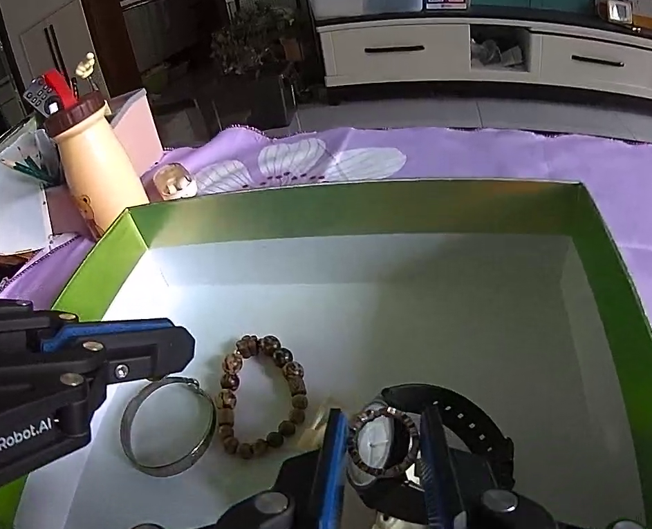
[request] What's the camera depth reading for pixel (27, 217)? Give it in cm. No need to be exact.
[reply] 37
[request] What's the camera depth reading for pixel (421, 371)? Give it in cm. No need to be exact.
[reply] 21
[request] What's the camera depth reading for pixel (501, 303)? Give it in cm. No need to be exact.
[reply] 23
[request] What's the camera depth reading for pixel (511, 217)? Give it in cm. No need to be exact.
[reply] 21
